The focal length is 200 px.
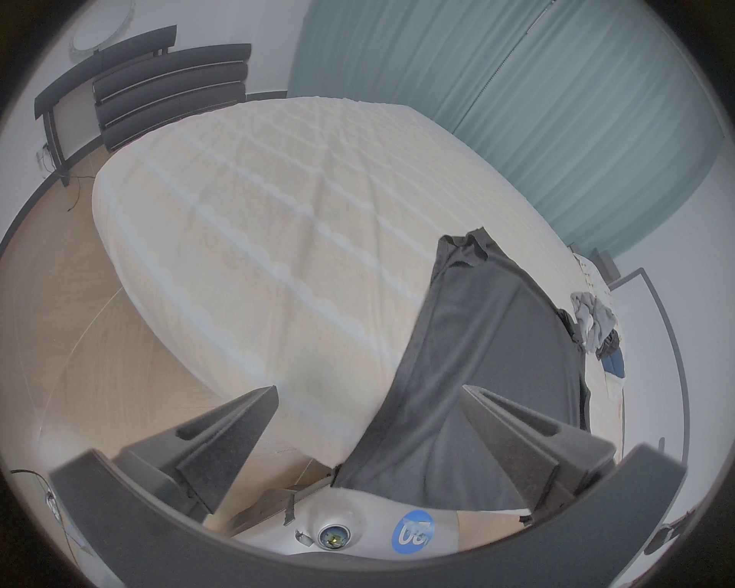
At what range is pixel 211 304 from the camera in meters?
0.14

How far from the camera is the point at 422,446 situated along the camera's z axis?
0.14m

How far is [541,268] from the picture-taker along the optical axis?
0.46 meters

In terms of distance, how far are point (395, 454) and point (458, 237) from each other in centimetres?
31.0

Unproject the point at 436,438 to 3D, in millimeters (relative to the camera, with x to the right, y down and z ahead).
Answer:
(64, 132, 151)

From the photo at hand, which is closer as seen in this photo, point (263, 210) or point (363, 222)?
point (263, 210)

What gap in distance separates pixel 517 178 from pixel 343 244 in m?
1.70

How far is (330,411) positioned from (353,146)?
1.416ft

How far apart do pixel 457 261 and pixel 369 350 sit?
0.19m

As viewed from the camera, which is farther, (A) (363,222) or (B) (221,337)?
(A) (363,222)

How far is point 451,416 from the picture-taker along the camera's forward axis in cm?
16.5

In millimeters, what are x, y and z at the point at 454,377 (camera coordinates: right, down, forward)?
(92, 87, 188)

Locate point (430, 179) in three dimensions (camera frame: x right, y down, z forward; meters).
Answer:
(0.140, -0.253, 0.390)

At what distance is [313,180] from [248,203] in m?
0.10

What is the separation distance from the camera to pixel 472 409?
7.8cm

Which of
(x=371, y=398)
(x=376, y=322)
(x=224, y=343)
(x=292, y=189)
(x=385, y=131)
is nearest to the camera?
(x=224, y=343)

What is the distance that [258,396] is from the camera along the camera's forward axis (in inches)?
3.07

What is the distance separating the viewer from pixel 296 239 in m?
0.19

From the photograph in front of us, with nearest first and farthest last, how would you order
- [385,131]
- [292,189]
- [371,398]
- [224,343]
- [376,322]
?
[224,343]
[371,398]
[376,322]
[292,189]
[385,131]

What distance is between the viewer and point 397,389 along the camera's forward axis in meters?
0.16

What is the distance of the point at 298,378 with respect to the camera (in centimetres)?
14.4

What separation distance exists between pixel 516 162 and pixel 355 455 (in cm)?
182.5

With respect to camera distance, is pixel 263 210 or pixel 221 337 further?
pixel 263 210
